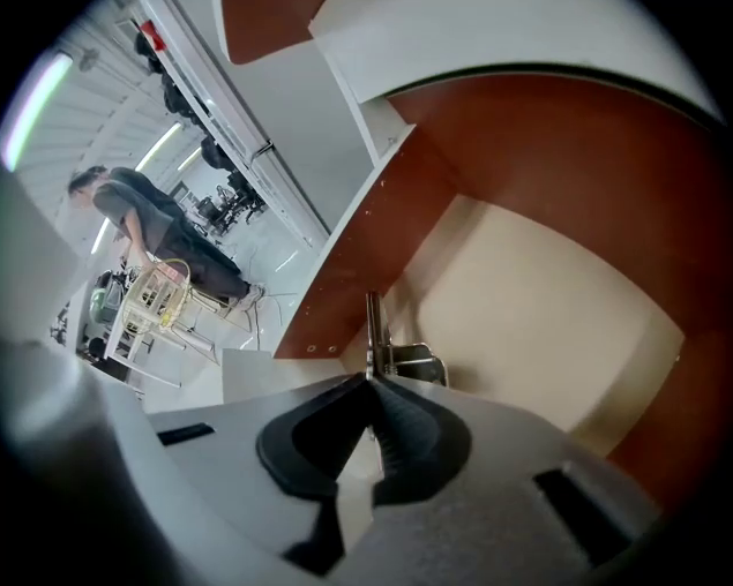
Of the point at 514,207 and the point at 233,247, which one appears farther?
the point at 233,247

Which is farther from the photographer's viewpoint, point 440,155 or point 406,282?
point 406,282

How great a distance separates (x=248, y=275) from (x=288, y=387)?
180.8 cm

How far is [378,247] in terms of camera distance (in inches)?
6.47

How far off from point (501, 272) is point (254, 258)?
214.1cm

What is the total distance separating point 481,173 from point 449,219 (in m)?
0.062

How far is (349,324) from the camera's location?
212 millimetres

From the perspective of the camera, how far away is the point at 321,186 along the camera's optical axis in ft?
1.455

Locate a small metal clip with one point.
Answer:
(389,350)

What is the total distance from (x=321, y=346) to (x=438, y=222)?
8.11 inches

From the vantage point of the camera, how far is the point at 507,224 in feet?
0.447

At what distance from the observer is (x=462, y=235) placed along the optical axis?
164 mm

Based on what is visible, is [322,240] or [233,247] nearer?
[322,240]

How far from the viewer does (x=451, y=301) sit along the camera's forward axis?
159mm

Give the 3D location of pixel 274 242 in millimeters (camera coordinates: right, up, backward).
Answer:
(-1003, 539, -1715)

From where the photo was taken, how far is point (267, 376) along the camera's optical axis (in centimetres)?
16.6

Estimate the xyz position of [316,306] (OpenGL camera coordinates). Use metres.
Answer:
(-0.050, -0.013, -0.171)

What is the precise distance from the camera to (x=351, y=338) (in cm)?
23.1
